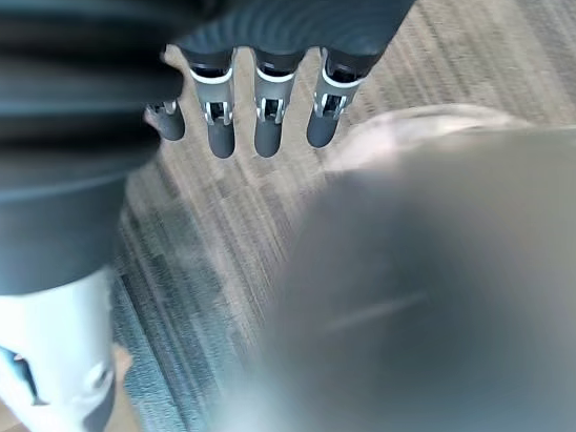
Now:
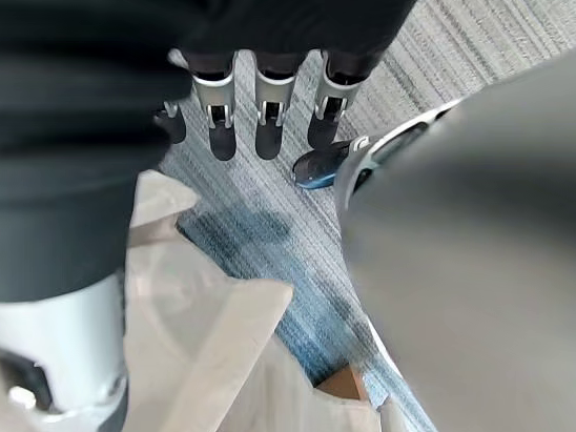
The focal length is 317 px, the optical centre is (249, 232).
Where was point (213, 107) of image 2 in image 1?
on the gripper
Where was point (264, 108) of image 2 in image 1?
on the gripper
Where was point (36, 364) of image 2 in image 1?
on the gripper
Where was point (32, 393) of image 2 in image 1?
on the gripper
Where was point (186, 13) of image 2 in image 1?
on the gripper
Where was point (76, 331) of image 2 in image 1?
on the gripper
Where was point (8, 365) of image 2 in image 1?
on the gripper
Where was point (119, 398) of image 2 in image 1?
on the gripper
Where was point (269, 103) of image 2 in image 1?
on the gripper
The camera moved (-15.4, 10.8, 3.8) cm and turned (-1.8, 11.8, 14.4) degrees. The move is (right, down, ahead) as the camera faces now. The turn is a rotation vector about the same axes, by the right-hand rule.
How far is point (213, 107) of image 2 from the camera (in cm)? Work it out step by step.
Same point in image 1: it moves with the camera, so can't triangulate
Estimated depth ≈ 15.2 cm
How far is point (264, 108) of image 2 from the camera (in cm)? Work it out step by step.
Same point in image 1: it moves with the camera, so can't triangulate
Estimated depth ≈ 16.2 cm
